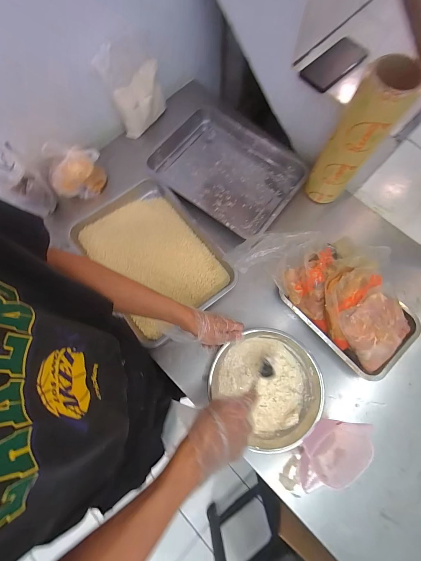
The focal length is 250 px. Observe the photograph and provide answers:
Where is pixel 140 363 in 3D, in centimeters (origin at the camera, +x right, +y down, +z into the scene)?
(-13.8, 16.3, 48.8)

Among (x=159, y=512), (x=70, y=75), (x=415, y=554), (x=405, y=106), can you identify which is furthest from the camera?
(x=70, y=75)

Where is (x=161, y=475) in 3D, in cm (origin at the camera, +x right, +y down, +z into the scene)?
(-6.1, 24.2, 30.8)

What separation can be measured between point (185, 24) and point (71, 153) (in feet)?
1.85

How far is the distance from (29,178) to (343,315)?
2.584ft

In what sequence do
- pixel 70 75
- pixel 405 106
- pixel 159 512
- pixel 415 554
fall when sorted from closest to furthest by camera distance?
pixel 159 512, pixel 405 106, pixel 415 554, pixel 70 75

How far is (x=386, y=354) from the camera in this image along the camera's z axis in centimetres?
54.9

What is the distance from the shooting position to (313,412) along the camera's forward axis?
1.661 feet

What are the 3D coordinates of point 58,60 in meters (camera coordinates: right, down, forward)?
(-0.359, -0.521, 0.588)

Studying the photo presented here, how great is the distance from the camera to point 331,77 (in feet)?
2.02

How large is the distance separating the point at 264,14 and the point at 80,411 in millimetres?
998

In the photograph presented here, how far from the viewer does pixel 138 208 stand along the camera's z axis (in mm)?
699

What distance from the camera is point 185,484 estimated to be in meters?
0.31

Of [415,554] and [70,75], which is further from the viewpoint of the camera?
[70,75]

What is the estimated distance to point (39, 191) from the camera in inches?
24.38

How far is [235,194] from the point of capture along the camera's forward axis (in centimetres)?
70.1

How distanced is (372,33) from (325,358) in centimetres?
76.5

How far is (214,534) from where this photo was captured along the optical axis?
3.278ft

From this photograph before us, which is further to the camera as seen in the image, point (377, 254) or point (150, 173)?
point (150, 173)

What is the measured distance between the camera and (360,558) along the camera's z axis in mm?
487

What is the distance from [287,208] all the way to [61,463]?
0.75 metres

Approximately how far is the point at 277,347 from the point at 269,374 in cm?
7.6

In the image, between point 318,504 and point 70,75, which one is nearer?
point 318,504
